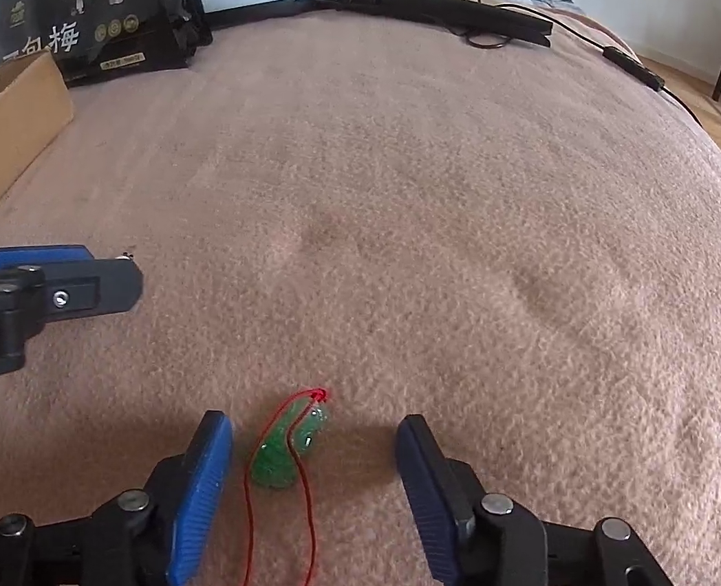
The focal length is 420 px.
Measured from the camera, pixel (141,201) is 186 mm away.
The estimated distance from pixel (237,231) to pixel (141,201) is 62 mm.
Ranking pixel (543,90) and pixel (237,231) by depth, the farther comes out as pixel (543,90).
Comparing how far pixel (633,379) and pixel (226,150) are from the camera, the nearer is pixel (633,379).
